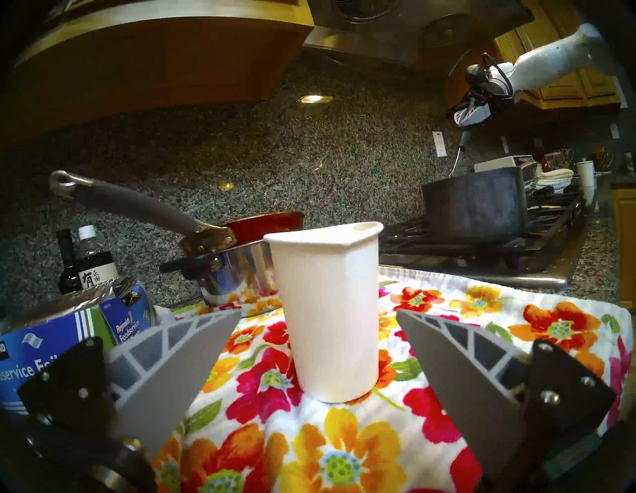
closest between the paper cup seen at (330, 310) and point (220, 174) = paper cup seen at (330, 310)
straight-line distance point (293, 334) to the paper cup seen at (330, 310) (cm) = 3.7
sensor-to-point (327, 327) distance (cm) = 13.4
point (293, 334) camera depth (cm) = 15.1
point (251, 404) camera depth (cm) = 16.1
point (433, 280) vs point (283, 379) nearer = point (283, 379)
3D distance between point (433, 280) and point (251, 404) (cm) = 24.5
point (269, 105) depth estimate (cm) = 62.6
